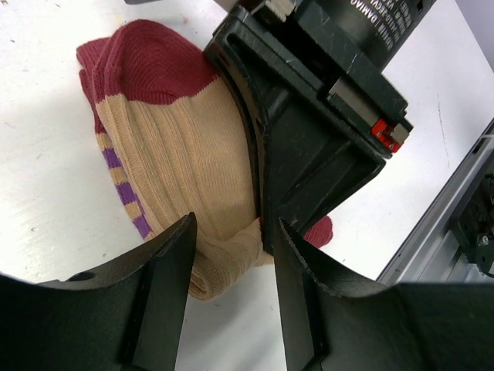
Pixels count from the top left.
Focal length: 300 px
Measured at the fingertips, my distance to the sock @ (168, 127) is 0.07 meters.
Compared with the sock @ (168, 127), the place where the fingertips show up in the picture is lower.
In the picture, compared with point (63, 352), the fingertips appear higher.
